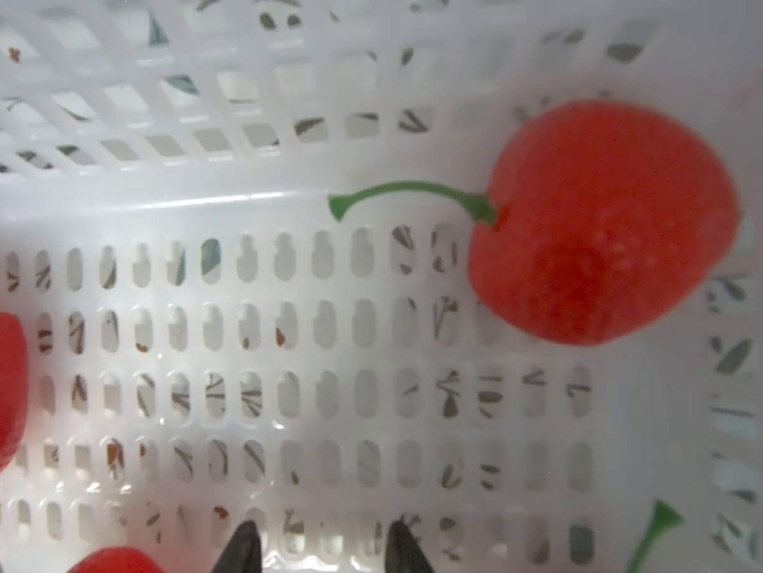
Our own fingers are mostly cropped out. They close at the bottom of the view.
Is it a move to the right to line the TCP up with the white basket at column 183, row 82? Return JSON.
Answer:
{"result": false}
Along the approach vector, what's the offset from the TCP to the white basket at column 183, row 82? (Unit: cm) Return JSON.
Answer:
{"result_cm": 2.0}
